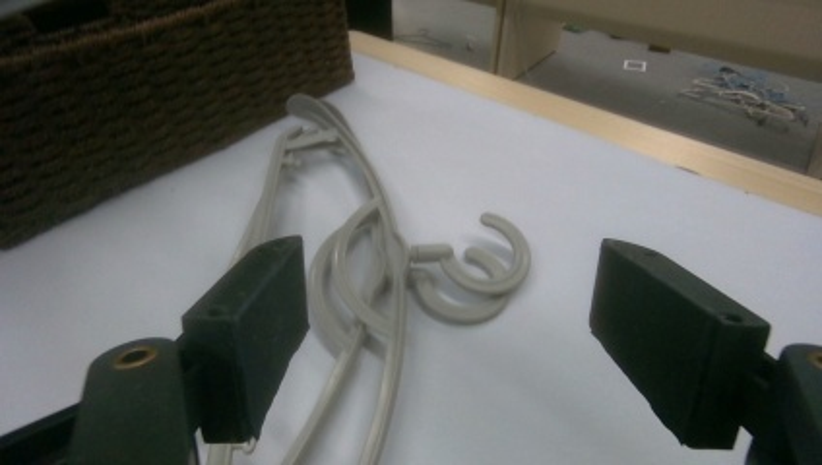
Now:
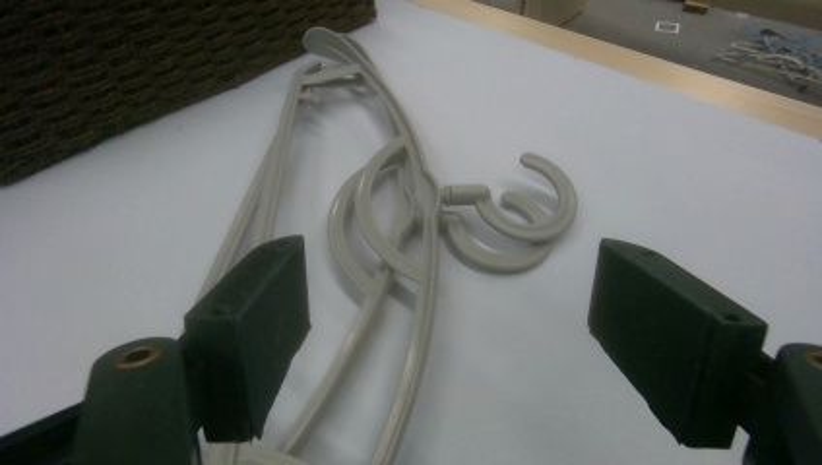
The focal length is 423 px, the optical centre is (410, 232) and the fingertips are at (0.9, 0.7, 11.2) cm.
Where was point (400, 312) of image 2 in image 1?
[372, 363]
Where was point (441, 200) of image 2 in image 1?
[408, 258]
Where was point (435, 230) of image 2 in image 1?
[403, 285]
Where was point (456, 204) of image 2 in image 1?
[423, 261]
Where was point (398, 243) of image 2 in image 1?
[370, 299]
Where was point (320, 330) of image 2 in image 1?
[301, 382]
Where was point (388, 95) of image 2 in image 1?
[363, 160]
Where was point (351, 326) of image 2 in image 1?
[329, 376]
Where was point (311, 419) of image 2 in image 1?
[292, 464]
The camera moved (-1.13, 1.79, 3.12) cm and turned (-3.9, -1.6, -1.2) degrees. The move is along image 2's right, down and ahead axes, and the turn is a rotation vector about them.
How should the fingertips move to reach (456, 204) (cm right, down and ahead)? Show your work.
Same point in image 1: (423, 261)
Lens distortion: small
Without the rotation = (423, 261) rotated by (3.9, 1.6, 1.2) degrees = (434, 233)
Parallax in y = 233 - 204 = 29 px
Pixels from centre = 233 - 232 = 1 px
Depth = (focal length * move down - pixels from centre * move ahead) / parallax = (423 * 1.79 - 1 * 3.12) / 29 = (757.17 - 3.12) / 29 = 754.05 / 29 = 26.0 cm
Right of the camera = (x - centre x) * depth / focal length = (456 - 410) * 26.0 / 423 = 2.8 cm
Down from the camera = (y - centre y) * depth / focal length = (204 - 232) * 26.0 / 423 = -1.7 cm
From the fingertips = (right, down, depth) - fingertips = (2.8, -1.7, 26.0) - (0.9, 0.7, 11.2) = (1.9, -2.4, 14.8) cm
If I closed now, would that point be between the fingertips? no
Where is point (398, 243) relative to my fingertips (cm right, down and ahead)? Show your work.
Same point in image 1: (370, 299)
Lens distortion: small
Without the rotation = (370, 299) rotated by (3.9, 1.6, 1.2) degrees = (381, 269)
Parallax in y = 269 - 243 = 26 px
Pixels from centre = 269 - 232 = 37 px
Depth = (focal length * move down - pixels from centre * move ahead) / parallax = (423 * 1.79 - 37 * 3.12) / 26 = (757.17 - 115.44) / 26 = 641.73 / 26 = 24.7 cm
Right of the camera = (x - centre x) * depth / focal length = (398 - 410) * 24.7 / 423 = -0.7 cm
Down from the camera = (y - centre y) * depth / focal length = (243 - 232) * 24.7 / 423 = 0.6 cm
From the fingertips = (right, down, depth) - fingertips = (-0.7, 0.6, 24.7) - (0.9, 0.7, 11.2) = (-1.6, -0.1, 13.5) cm
If I closed now, would that point be between the fingertips? no
